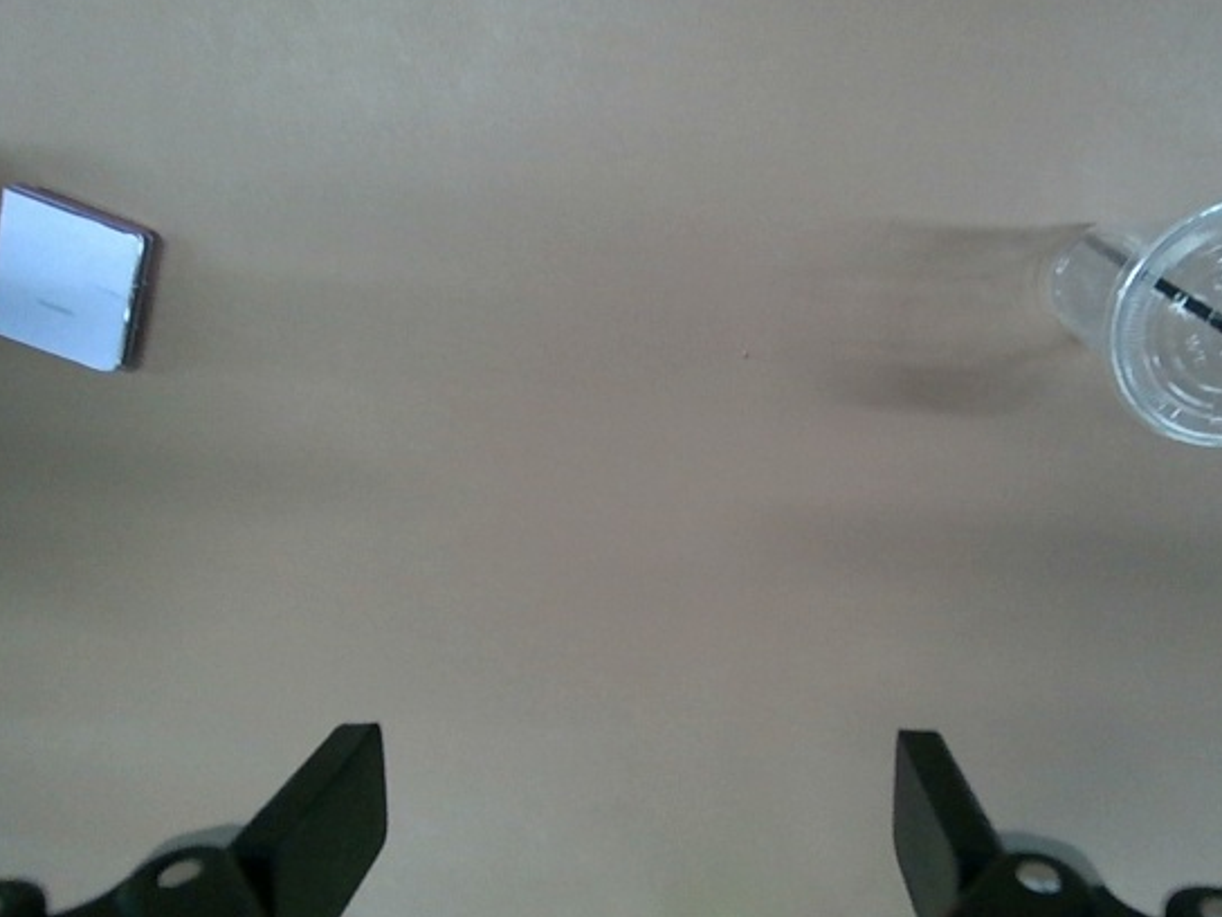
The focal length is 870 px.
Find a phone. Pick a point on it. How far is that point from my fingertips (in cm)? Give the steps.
Where the fingertips would meet: pixel (649, 751), depth: about 16.4 cm
Phone: pixel (75, 277), depth: about 48.1 cm
Ahead = object depth - fingertip depth = 48.1 - 16.4 = 31.7 cm
Right of the fingertips: about -34.2 cm
Down from the fingertips: about -14.8 cm
Total distance = sqrt(ahead^2 + right^2 + down^2) = sqrt(31.7^2 + (-34.2)^2 + (-14.8)^2) = 48.9 cm
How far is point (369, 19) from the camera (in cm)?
44.8
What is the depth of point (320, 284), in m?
0.49
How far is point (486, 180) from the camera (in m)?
0.47
